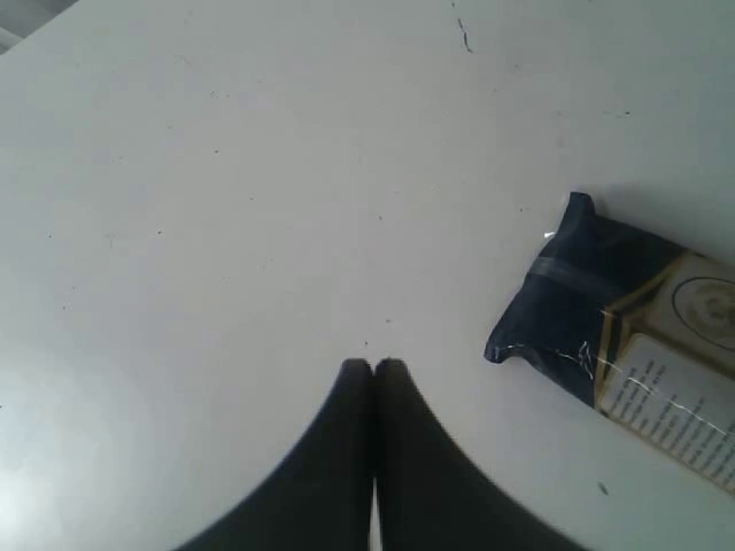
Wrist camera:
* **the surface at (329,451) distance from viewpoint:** 8.1 centimeters
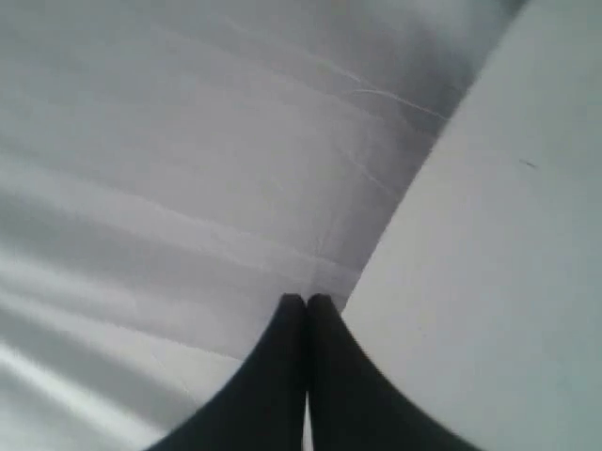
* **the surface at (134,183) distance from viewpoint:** 80.0 centimeters
